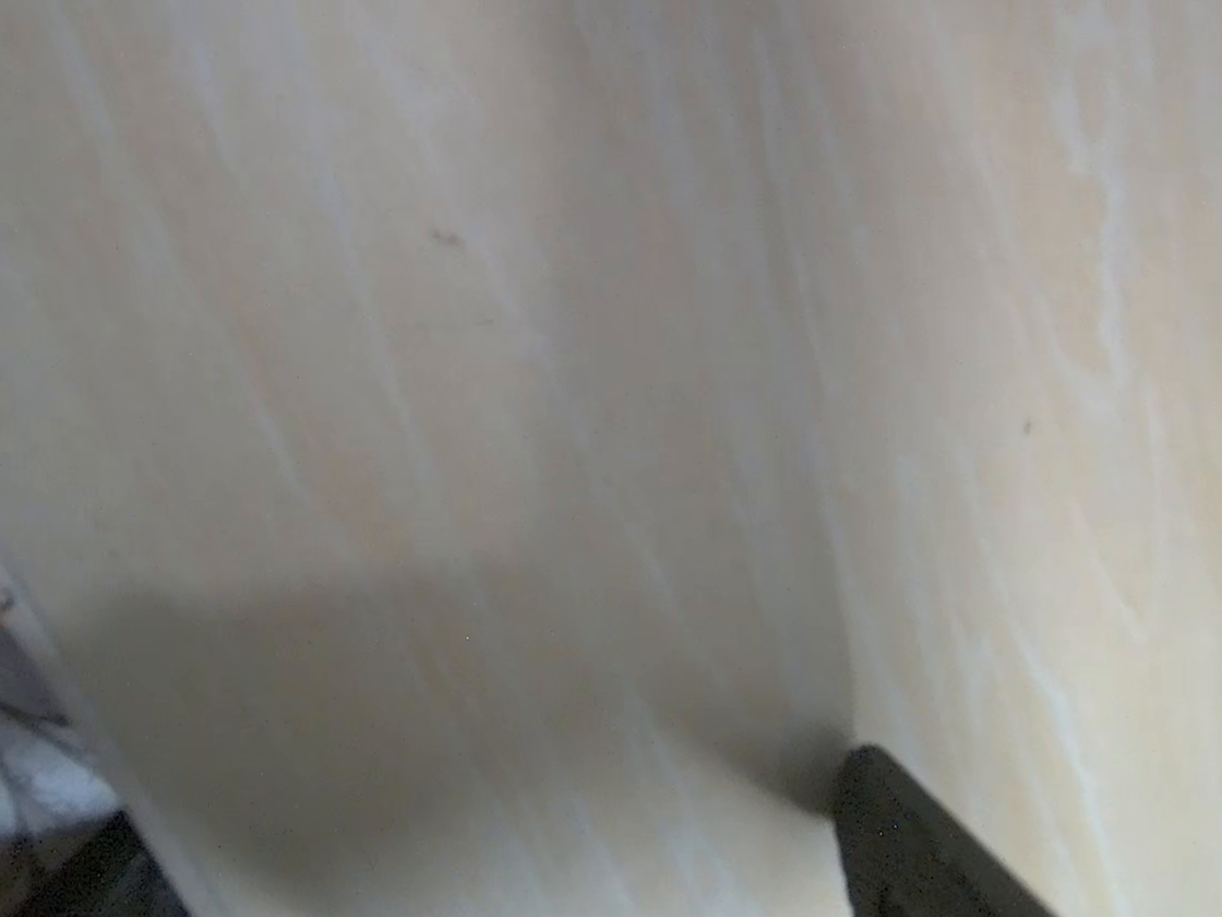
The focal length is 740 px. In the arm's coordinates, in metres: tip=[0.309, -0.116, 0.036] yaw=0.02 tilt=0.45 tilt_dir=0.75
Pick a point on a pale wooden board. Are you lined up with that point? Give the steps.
Pale wooden board: pixel (646, 257)
Where the gripper would land: (518, 788)
Gap right in the picture ≈ 0.012 m
Gap up in the picture ≈ 0.064 m
Picture right, in the arm's axes = (cos(yaw), sin(yaw)) = (cos(0.02), sin(0.02)) = (1.000, 0.020)
Picture up, in the arm's axes = (-sin(yaw), cos(yaw)) = (-0.020, 1.000)
Move = gap right × picture right + gap up × picture up = 0.012 × (1.000, 0.020) + 0.064 × (-0.020, 1.000) = (0.011, 0.064) m
New position = tip + move = (0.309, -0.116) + (0.011, 0.064) = (0.320, -0.052) m
Length of the move = √(0.011² + 0.064²) = 0.065 m
Lined up (within 0.02 m)? 0.065 ≥ 0.02, so no
